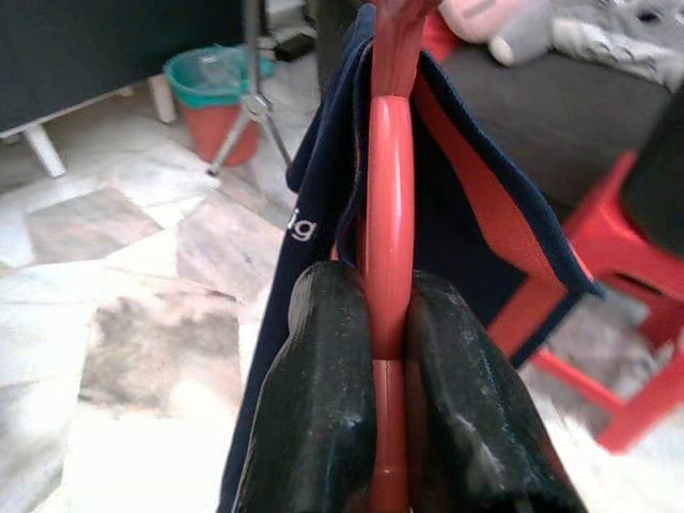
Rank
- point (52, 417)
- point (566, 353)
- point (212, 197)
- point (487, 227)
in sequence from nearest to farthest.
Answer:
point (487, 227) → point (52, 417) → point (566, 353) → point (212, 197)

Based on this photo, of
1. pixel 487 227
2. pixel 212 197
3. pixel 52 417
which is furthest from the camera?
pixel 212 197

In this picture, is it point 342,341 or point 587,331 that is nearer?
point 342,341

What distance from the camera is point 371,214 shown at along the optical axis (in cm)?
8.2

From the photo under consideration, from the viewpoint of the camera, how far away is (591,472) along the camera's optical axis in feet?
2.73

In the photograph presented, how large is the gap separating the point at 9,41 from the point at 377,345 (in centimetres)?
117.7

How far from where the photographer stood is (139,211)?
1.17m

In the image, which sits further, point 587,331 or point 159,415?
point 587,331

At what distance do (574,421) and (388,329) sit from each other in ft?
3.25

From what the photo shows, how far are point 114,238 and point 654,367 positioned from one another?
134.1 centimetres

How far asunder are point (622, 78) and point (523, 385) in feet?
3.80

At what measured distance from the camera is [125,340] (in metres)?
0.92

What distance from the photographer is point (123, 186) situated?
122.3 centimetres

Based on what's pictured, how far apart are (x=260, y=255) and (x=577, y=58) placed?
895 millimetres

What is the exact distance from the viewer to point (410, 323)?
77 mm

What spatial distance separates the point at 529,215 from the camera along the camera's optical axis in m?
0.11

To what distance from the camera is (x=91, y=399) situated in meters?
0.83

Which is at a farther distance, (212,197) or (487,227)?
(212,197)

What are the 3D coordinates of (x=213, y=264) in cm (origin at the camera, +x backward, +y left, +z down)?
(-106.9, 33.6, 2.5)

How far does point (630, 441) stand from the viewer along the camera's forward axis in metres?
0.82

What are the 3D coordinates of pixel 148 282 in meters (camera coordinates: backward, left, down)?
(-1.016, 0.476, 0.067)

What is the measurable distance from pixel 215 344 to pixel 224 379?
0.284 ft

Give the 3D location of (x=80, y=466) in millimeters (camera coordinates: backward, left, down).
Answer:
(-754, 474, 376)
